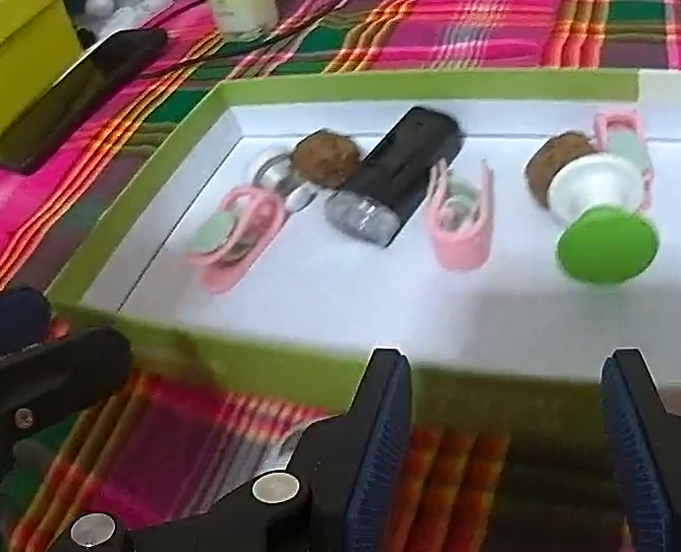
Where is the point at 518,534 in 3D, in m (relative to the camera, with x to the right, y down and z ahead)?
(0.044, 0.071, 0.154)

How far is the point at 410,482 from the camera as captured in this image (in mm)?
175

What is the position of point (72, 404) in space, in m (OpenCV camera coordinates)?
(-0.066, 0.031, 0.141)

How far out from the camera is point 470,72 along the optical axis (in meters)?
0.249

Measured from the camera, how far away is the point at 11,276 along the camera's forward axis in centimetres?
31.3

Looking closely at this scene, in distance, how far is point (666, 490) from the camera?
73mm

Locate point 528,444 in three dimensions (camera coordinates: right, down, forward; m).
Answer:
(0.052, 0.049, 0.169)

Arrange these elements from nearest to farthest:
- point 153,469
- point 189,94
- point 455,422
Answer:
point 455,422, point 153,469, point 189,94

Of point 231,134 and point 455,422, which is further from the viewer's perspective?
point 231,134

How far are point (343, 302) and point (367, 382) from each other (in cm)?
12.0

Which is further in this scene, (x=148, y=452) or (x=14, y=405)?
(x=148, y=452)

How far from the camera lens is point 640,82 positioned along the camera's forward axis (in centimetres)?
22.0

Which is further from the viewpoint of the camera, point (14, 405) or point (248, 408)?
point (248, 408)

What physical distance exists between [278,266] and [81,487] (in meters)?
0.117

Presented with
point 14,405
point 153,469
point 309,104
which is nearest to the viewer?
point 14,405

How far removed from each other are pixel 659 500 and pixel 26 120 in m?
0.483

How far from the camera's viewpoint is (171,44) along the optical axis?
18.63 inches

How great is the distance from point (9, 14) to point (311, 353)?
45.4 centimetres

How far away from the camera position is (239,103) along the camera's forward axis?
311 millimetres

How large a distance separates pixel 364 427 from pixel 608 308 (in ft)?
0.415

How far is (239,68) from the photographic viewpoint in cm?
39.7

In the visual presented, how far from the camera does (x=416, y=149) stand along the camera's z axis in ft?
0.811
